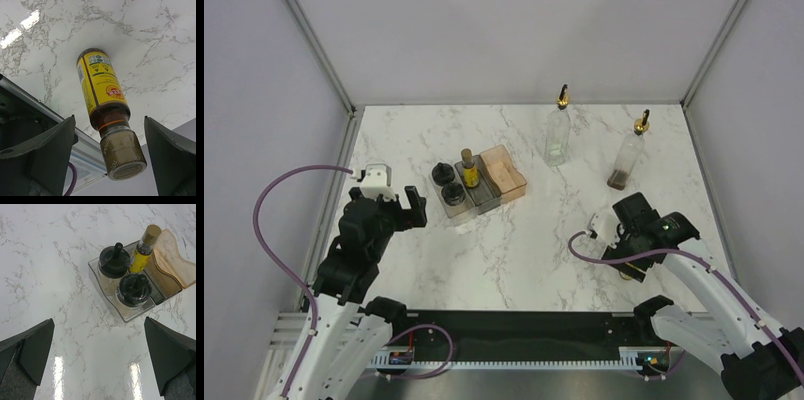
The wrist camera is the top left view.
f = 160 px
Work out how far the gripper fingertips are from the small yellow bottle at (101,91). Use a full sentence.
The gap between the jaw tips and the small yellow bottle at (101,91) is about 2.8 cm.
